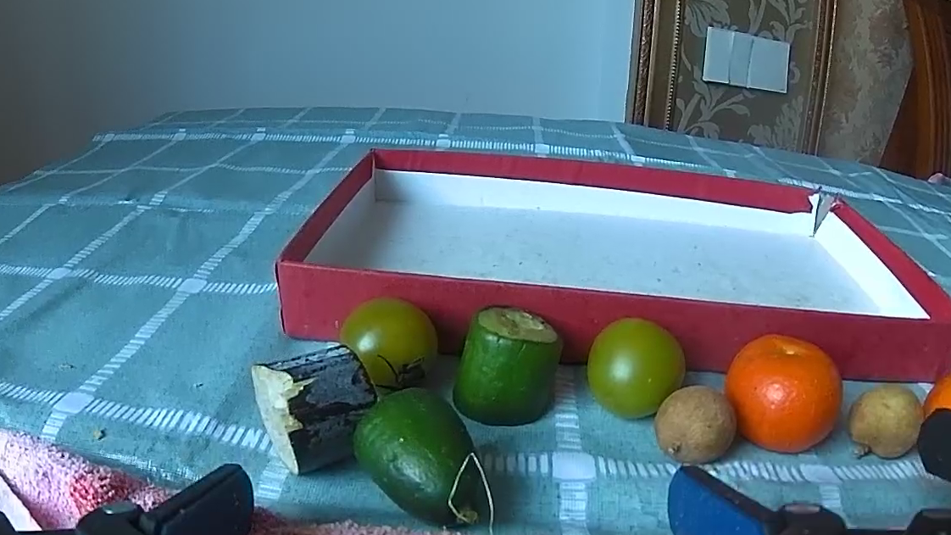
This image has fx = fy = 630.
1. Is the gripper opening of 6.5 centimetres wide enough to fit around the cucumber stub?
Yes
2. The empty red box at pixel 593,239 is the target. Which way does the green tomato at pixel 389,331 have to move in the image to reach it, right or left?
Right
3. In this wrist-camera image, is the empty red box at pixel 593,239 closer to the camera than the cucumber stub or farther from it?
Farther
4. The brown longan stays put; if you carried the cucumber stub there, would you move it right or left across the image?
Right
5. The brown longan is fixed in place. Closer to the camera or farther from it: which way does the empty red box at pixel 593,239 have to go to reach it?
Closer
